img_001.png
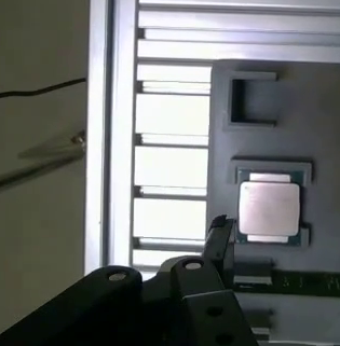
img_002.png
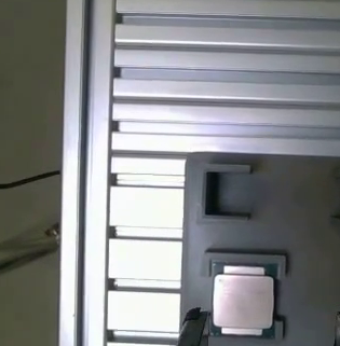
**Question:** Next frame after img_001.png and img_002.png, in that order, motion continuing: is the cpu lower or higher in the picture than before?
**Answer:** lower

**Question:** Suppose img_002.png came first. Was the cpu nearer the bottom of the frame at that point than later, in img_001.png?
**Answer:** yes

